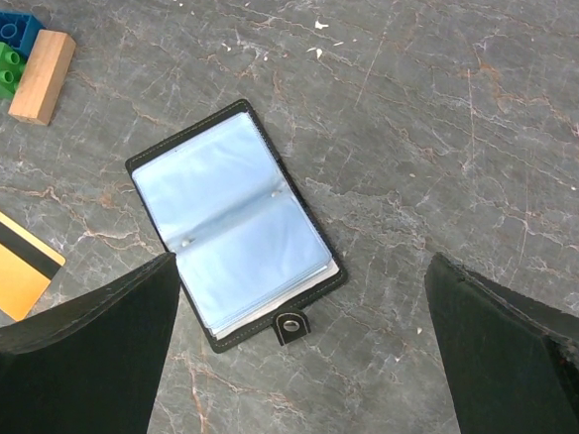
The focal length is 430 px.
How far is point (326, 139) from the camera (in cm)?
32.2
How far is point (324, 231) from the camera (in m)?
0.306
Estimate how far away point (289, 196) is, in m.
0.302
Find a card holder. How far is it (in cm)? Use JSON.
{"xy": [233, 221], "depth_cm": 30.1}
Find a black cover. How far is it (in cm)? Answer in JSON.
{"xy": [239, 106], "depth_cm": 32.6}
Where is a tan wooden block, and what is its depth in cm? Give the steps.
Pixel: (41, 82)
Edges: (27, 121), (58, 31)
Apparent size = sqrt((58 - 27)**2 + (121 - 31)**2) = 95 px
Physical size ~ 7.7 cm
Distance = focal length * physical size / apparent size = 430 * 7.7 / 95 = 34.9 cm
